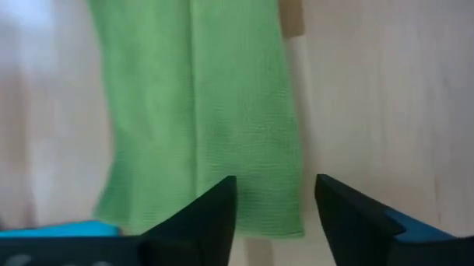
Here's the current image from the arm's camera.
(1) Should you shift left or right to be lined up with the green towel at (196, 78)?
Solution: left
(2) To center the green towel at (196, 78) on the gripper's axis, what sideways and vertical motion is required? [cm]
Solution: 4.2 left; 4.1 up
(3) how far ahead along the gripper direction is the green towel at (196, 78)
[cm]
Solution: 5.1
